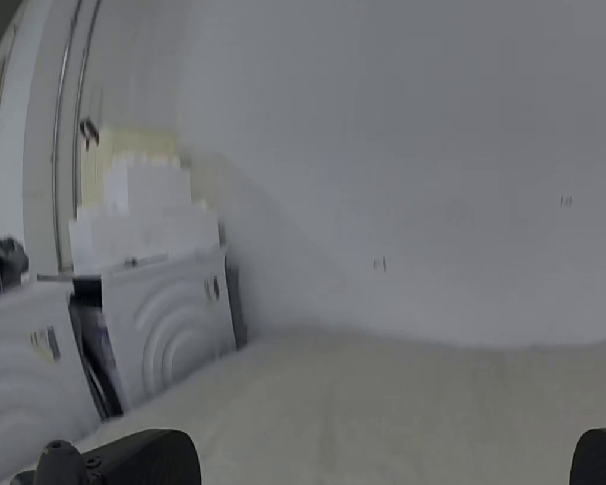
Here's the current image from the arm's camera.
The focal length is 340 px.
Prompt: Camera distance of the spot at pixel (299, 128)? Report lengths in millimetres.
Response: I'd estimate 1257 mm.

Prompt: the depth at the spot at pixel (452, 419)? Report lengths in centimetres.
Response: 57.9 cm, roughly.

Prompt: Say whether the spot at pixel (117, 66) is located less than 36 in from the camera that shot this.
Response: No.

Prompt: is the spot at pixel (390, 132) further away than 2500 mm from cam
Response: No.

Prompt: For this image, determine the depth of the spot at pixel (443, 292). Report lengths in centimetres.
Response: The camera is 105.4 cm from the spot at pixel (443, 292).

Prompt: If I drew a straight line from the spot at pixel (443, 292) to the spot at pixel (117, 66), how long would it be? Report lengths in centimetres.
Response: It's about 215.1 cm.

